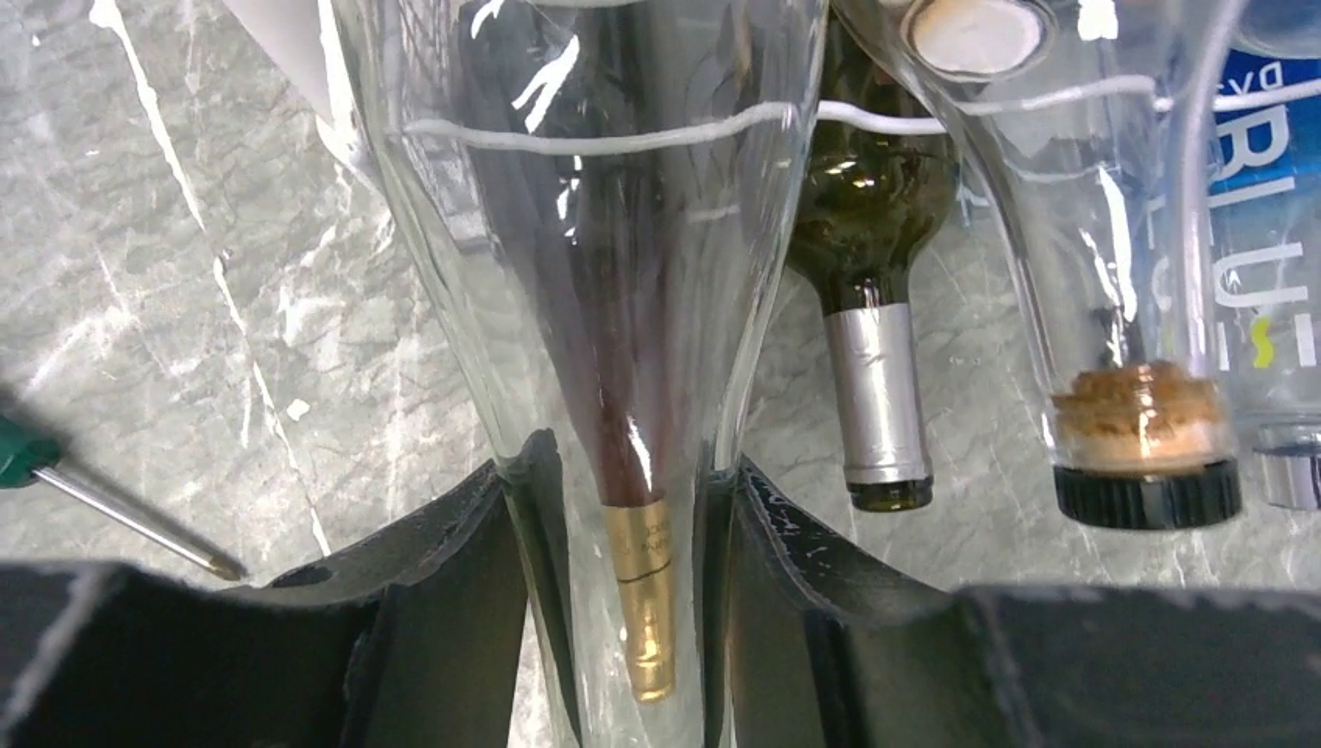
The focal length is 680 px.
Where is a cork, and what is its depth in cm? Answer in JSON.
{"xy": [1139, 416], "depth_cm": 11.9}
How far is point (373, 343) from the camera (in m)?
0.254
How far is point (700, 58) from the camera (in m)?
0.120
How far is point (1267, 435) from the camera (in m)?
0.260
